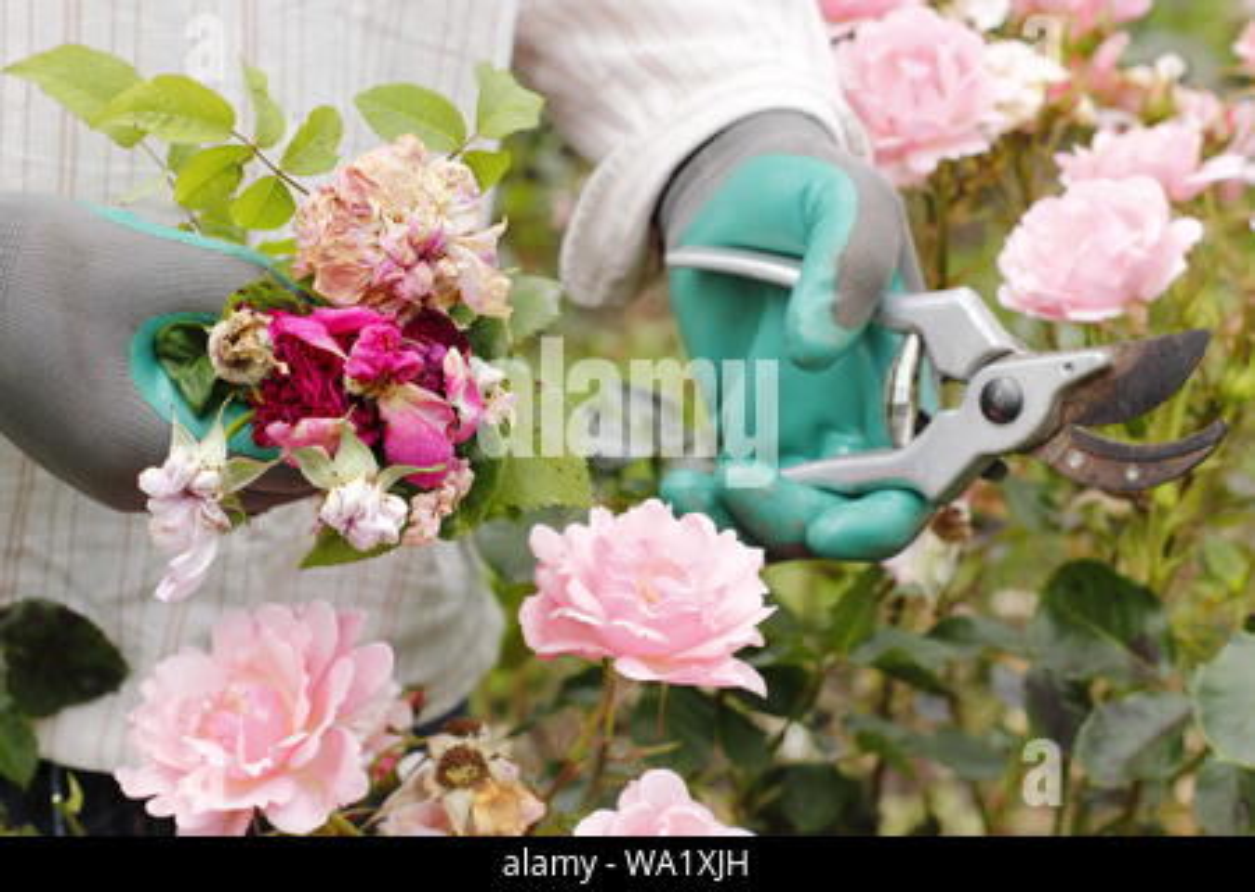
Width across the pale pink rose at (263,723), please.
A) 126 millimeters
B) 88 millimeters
B
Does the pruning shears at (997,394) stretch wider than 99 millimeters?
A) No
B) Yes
A
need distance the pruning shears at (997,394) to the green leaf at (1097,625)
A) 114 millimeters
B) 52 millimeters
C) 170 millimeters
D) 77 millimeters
C
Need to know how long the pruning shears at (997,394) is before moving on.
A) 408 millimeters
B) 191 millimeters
B
